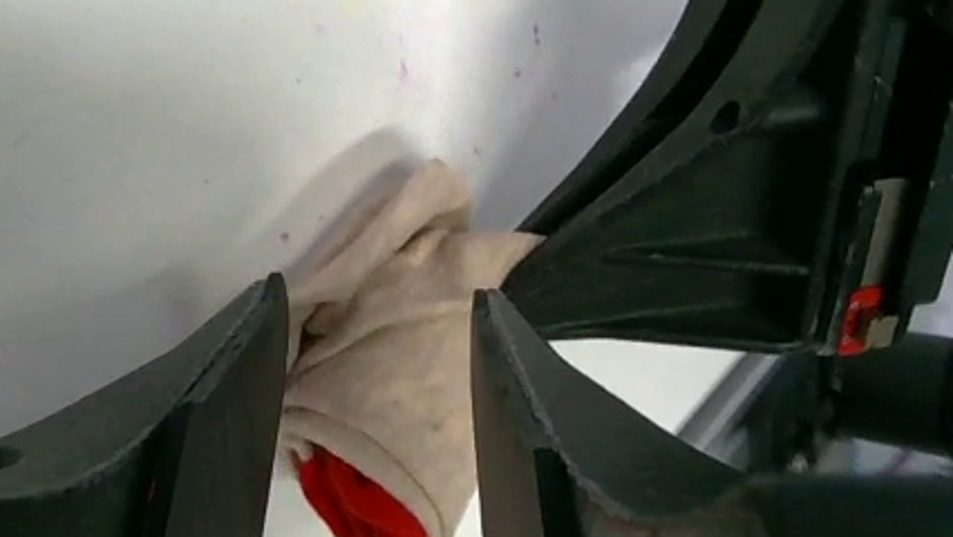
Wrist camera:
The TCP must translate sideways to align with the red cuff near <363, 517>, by 0.4 centimetres left.
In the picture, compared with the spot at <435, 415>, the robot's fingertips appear higher.
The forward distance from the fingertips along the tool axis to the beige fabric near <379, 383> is 0.7 centimetres.
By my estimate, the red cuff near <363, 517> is 18.3 centimetres from the camera.
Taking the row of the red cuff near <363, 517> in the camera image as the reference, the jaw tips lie above it.
